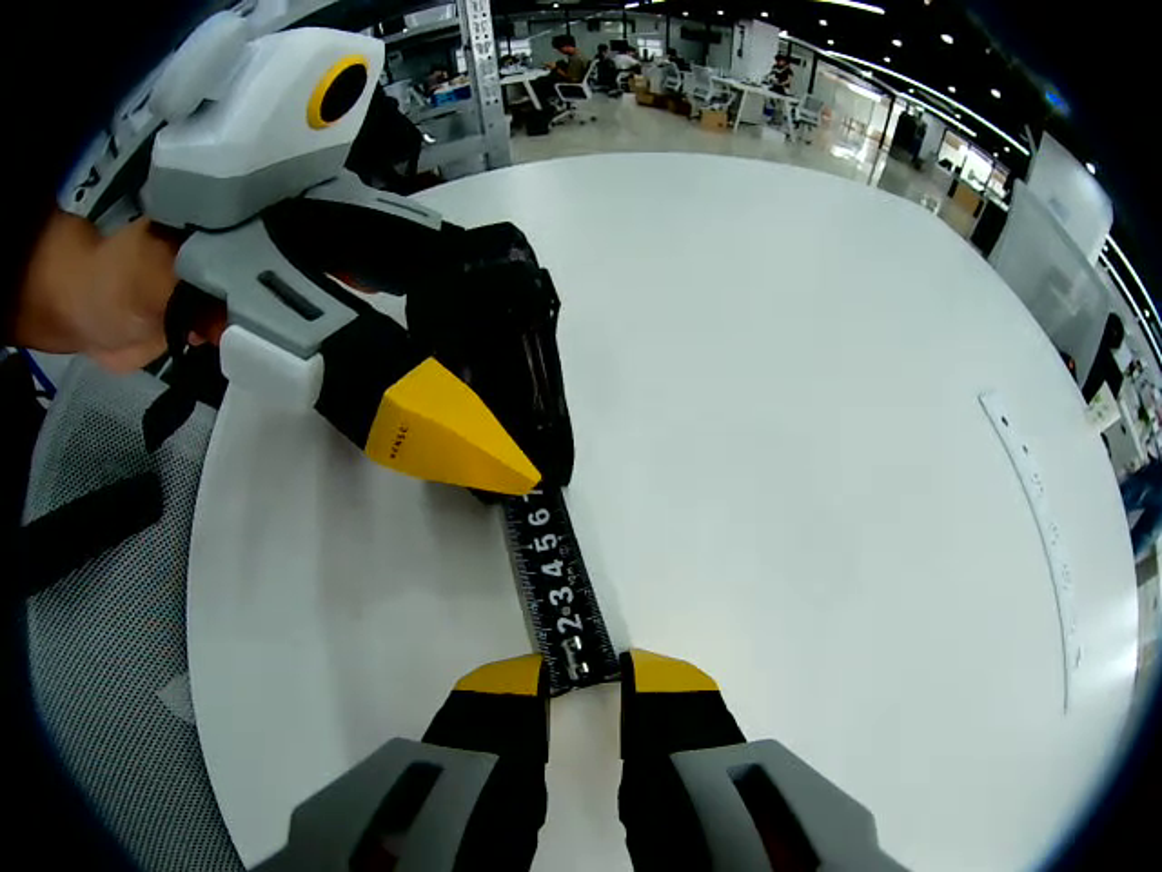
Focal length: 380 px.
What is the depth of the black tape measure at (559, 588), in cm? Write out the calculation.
Real span ≈ 2.2 cm
Edges: (524, 600), (588, 580)
Span in the image = √((588 − 524)² + (600 − 580)²) = 67 px
Depth = focal length × real span / span in the image = 380 × 2.2 / 67 = 12.5 cm
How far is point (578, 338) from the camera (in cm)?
19.6
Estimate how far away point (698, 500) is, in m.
0.15
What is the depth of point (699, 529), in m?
0.15
